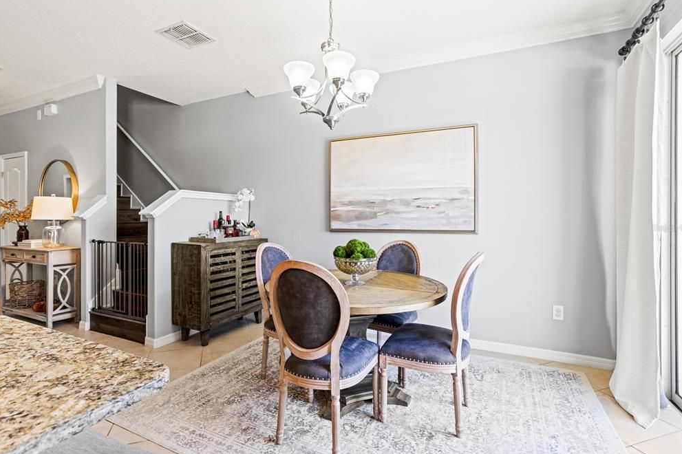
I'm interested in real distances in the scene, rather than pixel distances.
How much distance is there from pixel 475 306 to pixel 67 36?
4122mm

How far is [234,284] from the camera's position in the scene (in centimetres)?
370

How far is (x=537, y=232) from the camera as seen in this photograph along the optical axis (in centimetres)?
299

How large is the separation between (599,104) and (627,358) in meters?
1.81

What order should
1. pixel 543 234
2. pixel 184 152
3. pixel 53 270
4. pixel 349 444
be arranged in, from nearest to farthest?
pixel 349 444 → pixel 543 234 → pixel 53 270 → pixel 184 152

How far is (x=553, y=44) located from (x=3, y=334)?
143 inches

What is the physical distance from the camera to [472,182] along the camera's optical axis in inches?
124

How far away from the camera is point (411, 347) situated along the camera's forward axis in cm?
200

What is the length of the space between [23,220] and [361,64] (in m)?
4.19

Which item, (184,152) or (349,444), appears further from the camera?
(184,152)

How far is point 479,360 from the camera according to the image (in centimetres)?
294

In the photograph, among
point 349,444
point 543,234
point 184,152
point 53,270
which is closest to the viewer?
point 349,444

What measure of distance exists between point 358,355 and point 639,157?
206 centimetres

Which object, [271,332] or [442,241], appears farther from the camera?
[442,241]

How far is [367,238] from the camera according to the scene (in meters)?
3.61

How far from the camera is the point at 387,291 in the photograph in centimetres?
208

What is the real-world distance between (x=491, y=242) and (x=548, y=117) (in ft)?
3.56

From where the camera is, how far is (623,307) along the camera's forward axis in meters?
2.44

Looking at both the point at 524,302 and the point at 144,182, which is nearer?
the point at 524,302

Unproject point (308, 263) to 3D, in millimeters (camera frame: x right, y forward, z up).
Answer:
(-148, 1683, -168)

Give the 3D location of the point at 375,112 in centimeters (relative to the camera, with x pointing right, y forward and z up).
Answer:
(33, 356, 110)

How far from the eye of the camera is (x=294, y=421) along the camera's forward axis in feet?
6.85

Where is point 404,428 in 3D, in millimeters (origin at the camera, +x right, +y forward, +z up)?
(346, 2025, -1104)
